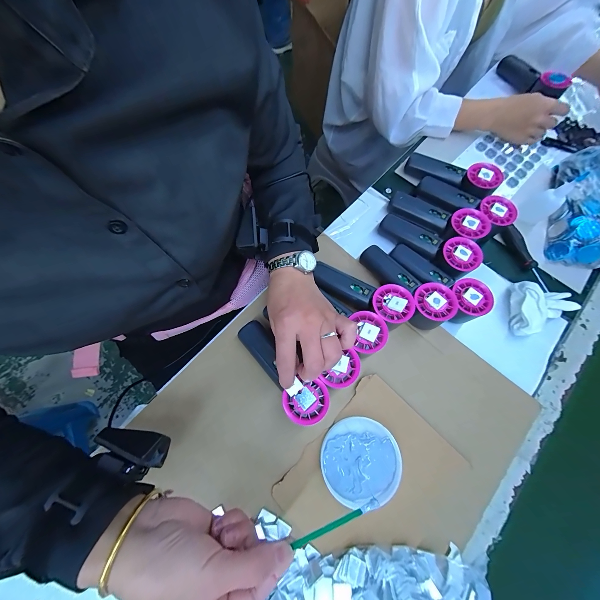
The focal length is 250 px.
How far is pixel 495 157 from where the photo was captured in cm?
50.4

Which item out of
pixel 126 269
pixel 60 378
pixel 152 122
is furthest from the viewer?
pixel 60 378

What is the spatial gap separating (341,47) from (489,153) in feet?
1.280

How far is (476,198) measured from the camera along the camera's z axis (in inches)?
16.69

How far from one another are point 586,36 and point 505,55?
0.454 feet

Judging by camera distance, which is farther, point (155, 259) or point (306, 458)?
point (306, 458)

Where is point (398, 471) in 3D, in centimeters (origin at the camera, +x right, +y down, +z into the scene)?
(12.5, 21.7, 31.9)

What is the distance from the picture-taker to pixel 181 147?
0.599 ft

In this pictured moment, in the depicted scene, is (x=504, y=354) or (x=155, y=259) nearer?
(x=155, y=259)

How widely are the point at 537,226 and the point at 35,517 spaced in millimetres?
765

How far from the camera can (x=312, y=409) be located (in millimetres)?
306

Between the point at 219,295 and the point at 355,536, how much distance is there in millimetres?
355

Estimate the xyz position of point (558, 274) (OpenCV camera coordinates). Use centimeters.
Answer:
(44.6, -4.3, 43.5)

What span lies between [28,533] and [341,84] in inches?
32.45

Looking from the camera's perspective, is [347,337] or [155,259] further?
[347,337]

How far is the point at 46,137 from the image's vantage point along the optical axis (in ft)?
0.412

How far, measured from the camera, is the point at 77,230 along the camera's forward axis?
0.169m

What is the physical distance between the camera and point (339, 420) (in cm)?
34.6

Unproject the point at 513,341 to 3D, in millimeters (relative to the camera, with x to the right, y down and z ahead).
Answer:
(328, 64, 388)

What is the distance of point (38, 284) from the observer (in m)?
0.168

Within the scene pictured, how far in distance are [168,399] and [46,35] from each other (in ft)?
1.170

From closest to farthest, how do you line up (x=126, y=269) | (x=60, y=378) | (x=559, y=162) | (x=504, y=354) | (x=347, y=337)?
(x=126, y=269) < (x=347, y=337) < (x=504, y=354) < (x=559, y=162) < (x=60, y=378)

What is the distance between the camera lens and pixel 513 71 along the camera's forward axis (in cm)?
55.6
